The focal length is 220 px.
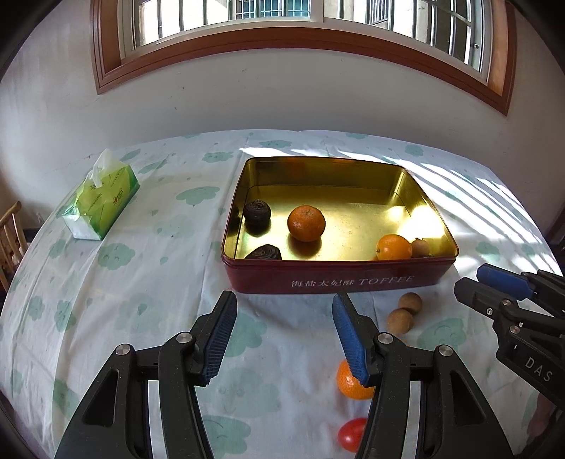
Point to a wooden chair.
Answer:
(10, 237)

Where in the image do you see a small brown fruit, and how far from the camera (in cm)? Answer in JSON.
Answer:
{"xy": [419, 247], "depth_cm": 21.6}

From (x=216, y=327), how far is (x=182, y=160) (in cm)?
41.1

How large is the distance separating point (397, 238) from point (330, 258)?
7.6cm

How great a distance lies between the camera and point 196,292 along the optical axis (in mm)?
200

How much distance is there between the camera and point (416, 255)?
0.22 meters

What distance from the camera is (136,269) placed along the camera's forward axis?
216mm

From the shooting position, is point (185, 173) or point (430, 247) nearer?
point (430, 247)

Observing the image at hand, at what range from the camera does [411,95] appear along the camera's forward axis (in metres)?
0.47

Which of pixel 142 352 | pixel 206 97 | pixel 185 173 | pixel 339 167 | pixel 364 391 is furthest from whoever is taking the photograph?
pixel 206 97

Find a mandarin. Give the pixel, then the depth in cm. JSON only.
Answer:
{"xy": [306, 224], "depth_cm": 22.7}

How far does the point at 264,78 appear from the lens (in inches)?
19.11

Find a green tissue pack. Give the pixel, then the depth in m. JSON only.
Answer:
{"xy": [102, 201], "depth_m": 0.241}

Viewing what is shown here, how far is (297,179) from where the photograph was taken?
1.020 feet

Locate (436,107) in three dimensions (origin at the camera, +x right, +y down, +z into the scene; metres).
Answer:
(0.500, -0.431, 0.480)

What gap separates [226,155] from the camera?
397 millimetres

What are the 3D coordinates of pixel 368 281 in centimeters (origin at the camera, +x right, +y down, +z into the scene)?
(7.8, 4.0, 18.7)

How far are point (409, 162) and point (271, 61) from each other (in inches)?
17.60

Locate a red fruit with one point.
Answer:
(351, 438)

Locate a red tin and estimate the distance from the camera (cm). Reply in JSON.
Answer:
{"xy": [339, 279], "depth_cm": 18.3}

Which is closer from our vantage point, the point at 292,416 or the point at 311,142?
the point at 292,416

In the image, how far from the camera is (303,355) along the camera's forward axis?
162mm

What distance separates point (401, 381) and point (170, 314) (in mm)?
201
